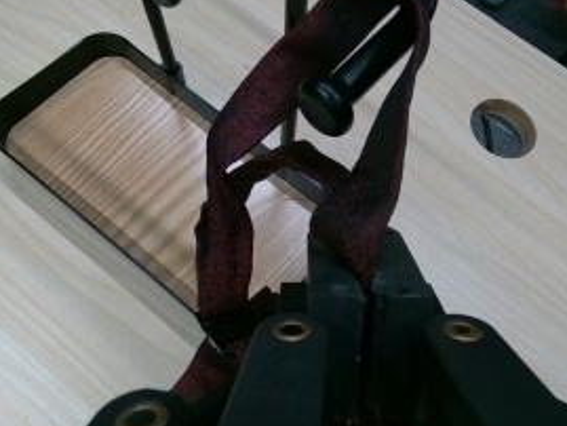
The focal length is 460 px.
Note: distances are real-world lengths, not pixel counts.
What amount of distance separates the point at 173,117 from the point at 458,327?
0.26 meters

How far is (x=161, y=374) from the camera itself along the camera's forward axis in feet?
0.81

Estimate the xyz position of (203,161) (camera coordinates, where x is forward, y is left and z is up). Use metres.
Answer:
(0.288, 0.049, 0.032)

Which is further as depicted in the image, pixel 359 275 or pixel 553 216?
pixel 553 216

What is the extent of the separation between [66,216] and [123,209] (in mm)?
36

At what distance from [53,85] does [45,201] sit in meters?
0.07

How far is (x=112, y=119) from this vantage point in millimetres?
295

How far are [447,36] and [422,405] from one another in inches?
13.32

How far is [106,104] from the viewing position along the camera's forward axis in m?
0.30

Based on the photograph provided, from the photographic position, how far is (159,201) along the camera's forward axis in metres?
0.28

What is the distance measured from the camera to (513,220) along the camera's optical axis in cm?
29.4

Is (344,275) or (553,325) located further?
(553,325)

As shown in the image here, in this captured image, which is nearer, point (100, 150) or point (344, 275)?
point (344, 275)

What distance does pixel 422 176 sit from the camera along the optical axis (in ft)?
0.99

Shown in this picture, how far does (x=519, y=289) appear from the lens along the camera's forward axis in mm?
276

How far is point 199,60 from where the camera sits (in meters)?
0.33

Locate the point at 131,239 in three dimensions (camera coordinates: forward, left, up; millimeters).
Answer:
(267, 87, -15)

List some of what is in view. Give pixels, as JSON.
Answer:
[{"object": "dark red strap", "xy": [342, 203]}]
